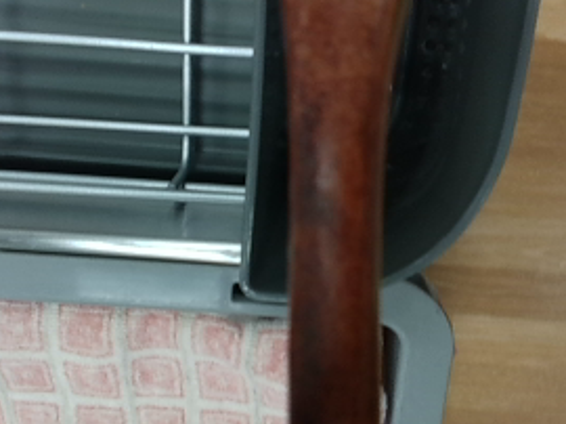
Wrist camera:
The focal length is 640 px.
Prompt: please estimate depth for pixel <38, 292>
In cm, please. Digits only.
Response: 18.9

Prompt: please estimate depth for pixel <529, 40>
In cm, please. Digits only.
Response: 12.8

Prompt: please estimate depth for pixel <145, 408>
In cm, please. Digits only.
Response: 22.8

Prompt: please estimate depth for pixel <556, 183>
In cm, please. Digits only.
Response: 29.7

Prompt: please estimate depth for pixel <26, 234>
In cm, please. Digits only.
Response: 18.3

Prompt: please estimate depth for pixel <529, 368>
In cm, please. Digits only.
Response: 32.8

